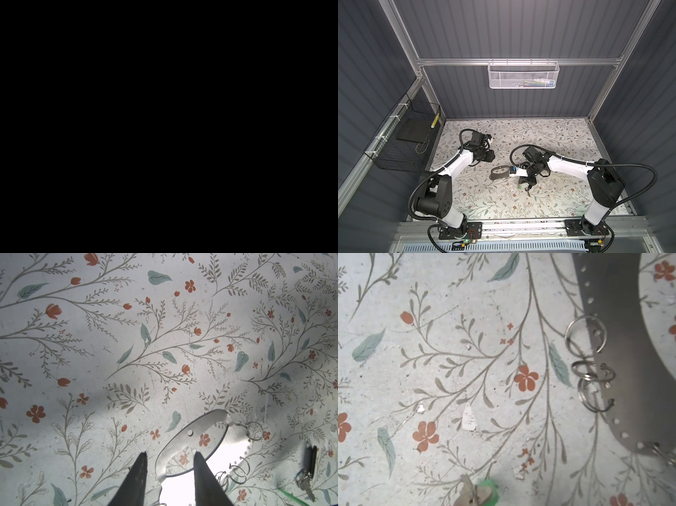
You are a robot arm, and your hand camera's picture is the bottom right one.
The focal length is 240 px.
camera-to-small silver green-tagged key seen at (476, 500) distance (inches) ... 5.3
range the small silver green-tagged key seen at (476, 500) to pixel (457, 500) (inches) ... 0.6
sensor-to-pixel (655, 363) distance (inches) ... 6.1
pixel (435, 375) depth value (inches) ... 6.3
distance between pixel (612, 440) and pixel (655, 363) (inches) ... 2.0
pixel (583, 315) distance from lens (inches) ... 6.4
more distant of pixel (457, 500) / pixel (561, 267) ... pixel (561, 267)
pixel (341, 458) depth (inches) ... 6.0
